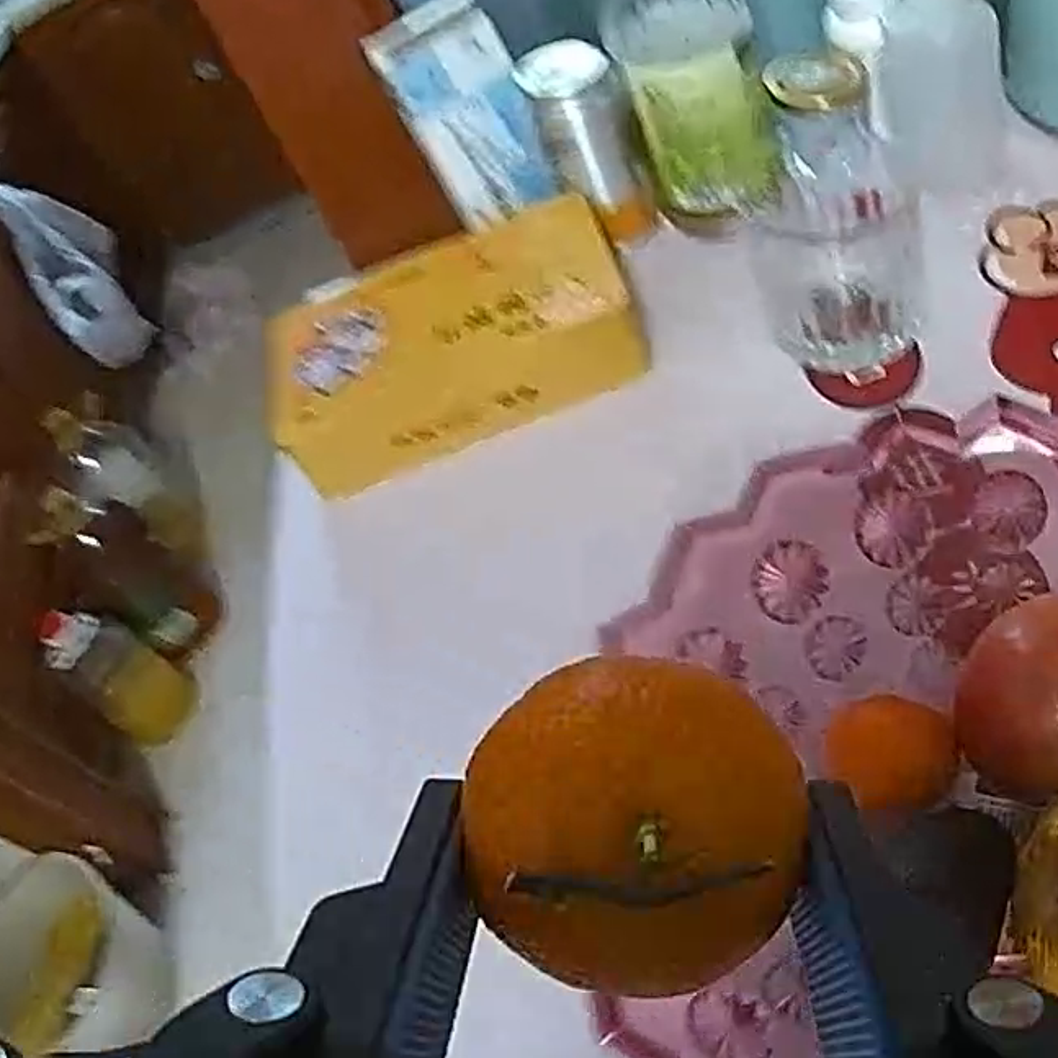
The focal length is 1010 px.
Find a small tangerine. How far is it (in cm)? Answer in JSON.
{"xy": [888, 751], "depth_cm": 31.3}
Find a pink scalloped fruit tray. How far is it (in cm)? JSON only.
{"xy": [741, 579], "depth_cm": 35.0}
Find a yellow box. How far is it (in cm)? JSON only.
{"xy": [463, 342], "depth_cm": 46.4}
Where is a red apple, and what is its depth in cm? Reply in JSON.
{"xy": [1052, 694], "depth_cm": 28.7}
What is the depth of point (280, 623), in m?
0.465
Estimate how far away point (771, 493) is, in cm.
34.9
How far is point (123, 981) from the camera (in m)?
1.070
